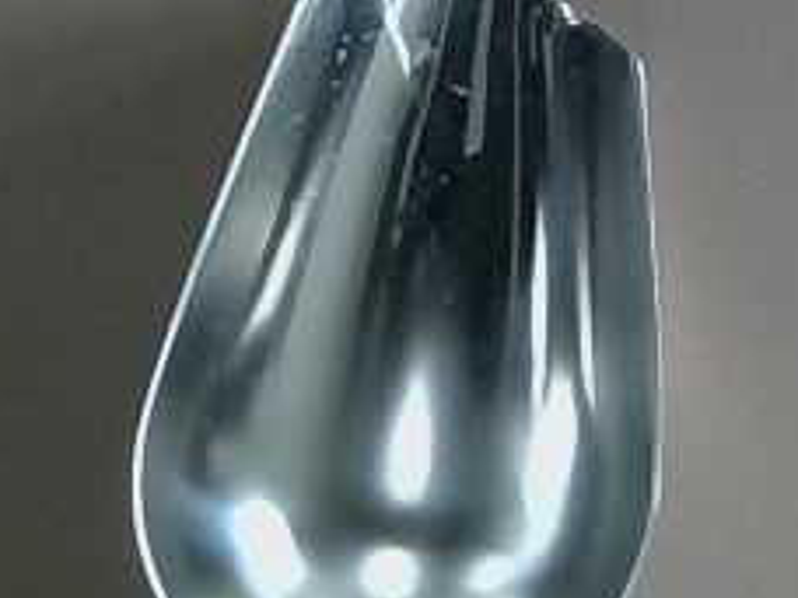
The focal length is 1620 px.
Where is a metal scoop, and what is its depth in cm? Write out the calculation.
Pixel: (393, 463)
Edge pixels: (138, 487), (656, 487)
Span in pixels = 656 - 138 = 518 px
Physical span ~ 9.8 cm
Distance from the camera = focal length * physical span / span in pixels = 1620 * 9.8 / 518 = 30.6 cm
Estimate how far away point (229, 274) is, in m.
0.311
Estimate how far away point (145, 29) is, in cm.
34.0
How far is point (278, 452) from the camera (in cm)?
31.1
